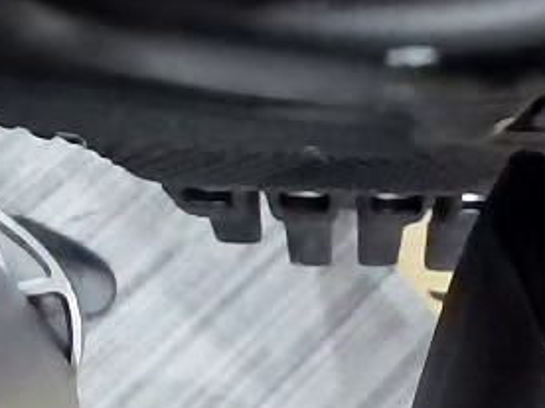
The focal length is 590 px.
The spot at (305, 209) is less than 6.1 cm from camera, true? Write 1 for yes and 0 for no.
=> 0
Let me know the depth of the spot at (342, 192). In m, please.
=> 0.101 m
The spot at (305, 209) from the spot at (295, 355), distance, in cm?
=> 58.2 cm
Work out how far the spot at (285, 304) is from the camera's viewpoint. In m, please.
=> 0.674 m
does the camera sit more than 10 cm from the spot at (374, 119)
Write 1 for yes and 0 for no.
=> 0
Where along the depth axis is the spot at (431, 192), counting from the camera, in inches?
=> 3.8 in
